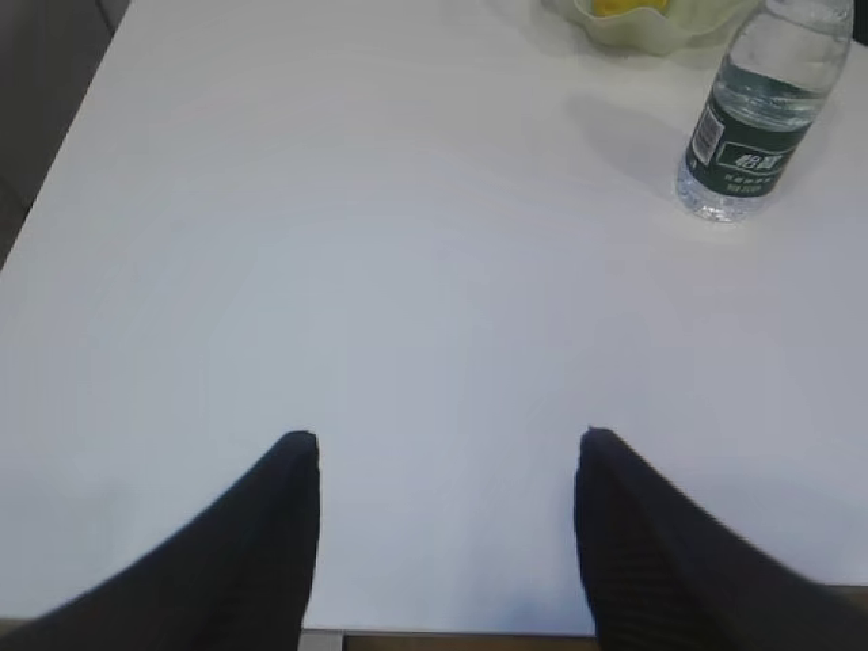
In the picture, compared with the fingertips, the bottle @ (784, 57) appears higher.
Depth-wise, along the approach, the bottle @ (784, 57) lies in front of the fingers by 26.6 cm.
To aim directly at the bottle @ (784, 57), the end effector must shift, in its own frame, up.
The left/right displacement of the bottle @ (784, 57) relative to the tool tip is 17.5 cm to the right.
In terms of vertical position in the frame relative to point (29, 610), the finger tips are further up.
